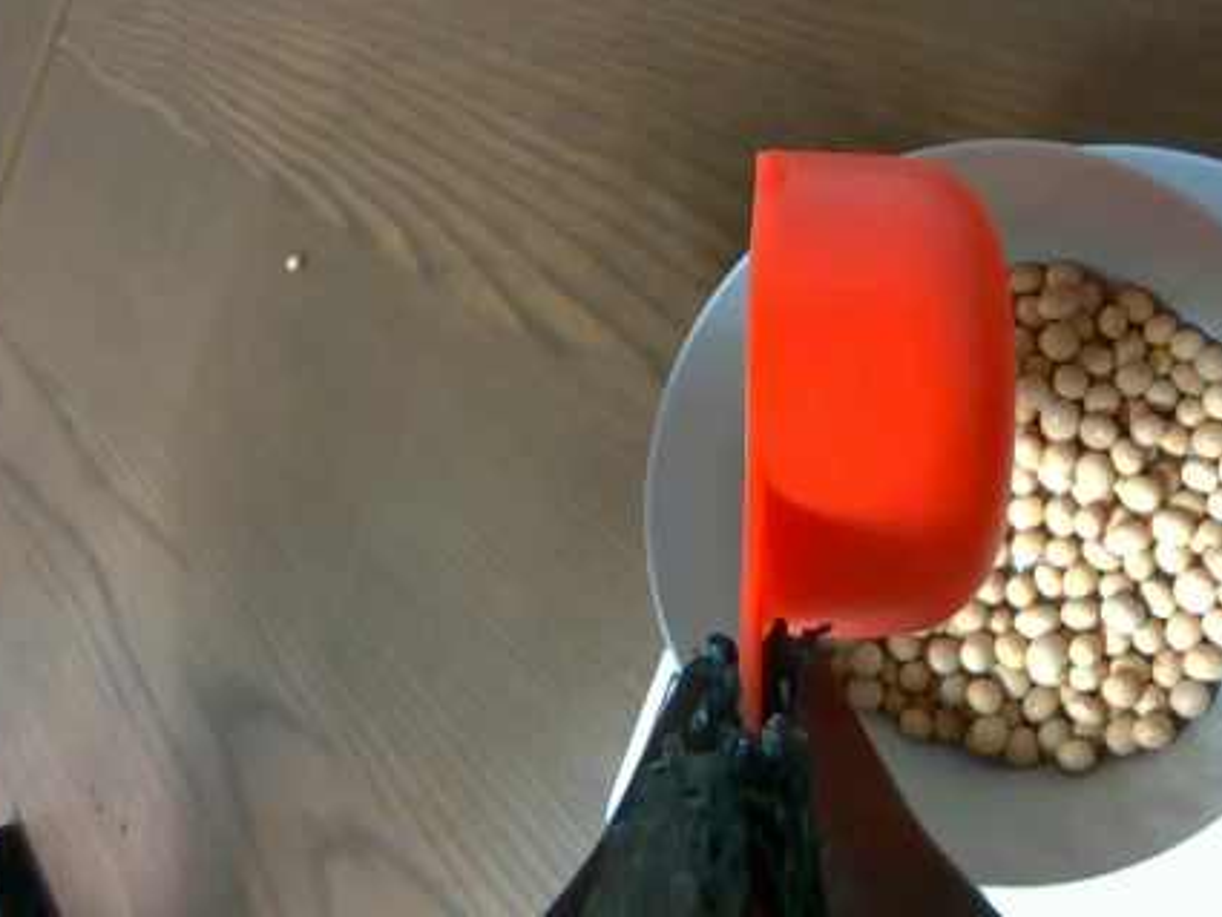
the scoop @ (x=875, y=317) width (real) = 28 millimetres
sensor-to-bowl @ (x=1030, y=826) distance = 151 millimetres
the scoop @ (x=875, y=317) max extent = 54 millimetres
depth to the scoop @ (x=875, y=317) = 96 millimetres
